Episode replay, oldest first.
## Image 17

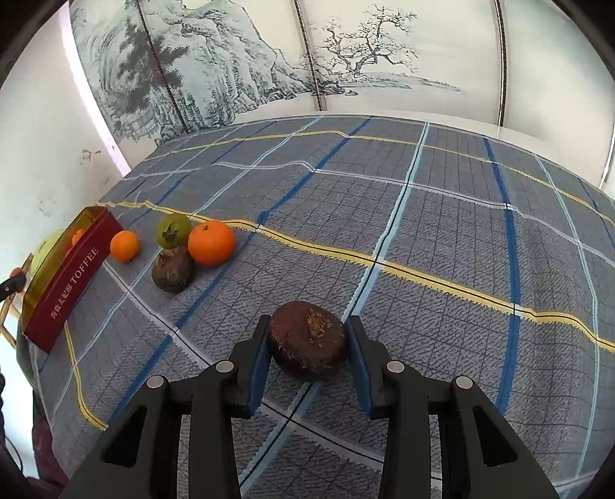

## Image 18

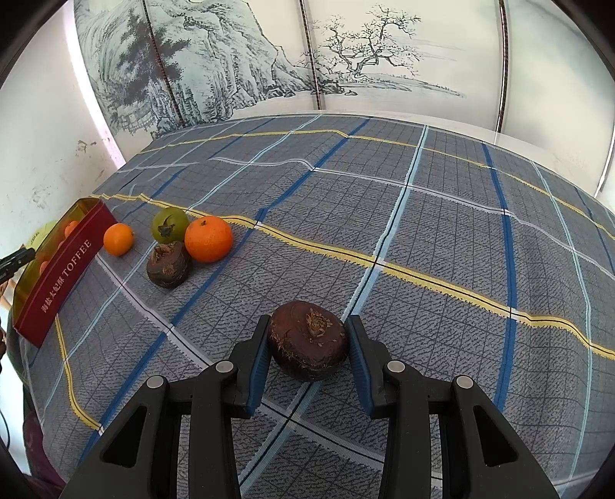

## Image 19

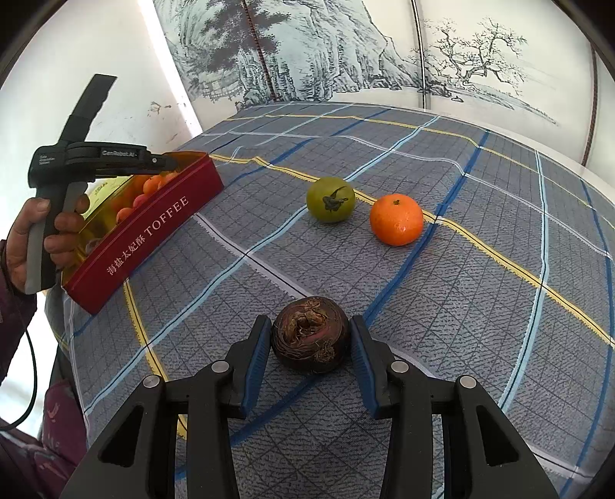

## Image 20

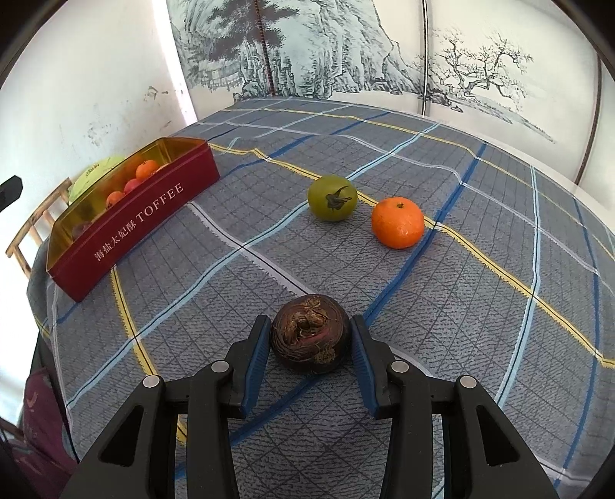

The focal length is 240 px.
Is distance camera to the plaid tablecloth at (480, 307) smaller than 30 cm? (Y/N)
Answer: Y
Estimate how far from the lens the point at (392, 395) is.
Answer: 6.7 cm
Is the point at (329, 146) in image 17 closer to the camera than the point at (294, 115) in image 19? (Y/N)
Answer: Y
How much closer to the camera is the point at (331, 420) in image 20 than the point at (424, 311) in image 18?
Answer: 2.9 cm
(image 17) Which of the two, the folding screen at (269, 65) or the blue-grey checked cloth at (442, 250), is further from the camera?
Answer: The folding screen
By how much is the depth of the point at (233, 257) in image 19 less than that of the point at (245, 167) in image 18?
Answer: 9.8 cm
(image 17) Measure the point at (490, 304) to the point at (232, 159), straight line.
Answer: 37.7 cm
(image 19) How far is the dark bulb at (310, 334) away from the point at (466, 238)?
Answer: 13.6 cm
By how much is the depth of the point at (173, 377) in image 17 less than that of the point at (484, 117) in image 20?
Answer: 26.7 cm
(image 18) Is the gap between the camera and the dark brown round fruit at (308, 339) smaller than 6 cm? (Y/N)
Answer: N
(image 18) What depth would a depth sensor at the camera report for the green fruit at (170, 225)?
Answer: 18.0 cm
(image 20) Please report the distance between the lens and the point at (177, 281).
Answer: 16.3 cm
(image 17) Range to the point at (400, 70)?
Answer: 40.0 cm
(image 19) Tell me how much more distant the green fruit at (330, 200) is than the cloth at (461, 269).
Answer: 3.1 cm
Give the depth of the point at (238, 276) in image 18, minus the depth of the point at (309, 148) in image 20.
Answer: -11.9 cm
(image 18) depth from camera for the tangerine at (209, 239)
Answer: 16.0 cm
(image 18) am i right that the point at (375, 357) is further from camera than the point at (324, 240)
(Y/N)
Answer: N
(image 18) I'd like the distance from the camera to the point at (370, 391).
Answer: 6.8 cm
